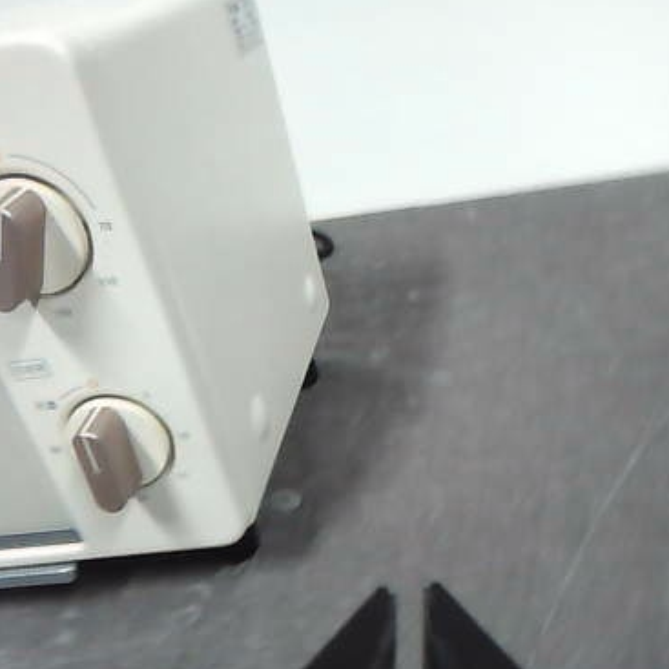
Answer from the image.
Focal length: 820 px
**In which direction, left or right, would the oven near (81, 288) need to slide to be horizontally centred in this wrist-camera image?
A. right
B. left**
A.

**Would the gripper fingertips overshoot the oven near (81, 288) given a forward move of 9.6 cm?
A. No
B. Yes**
A.

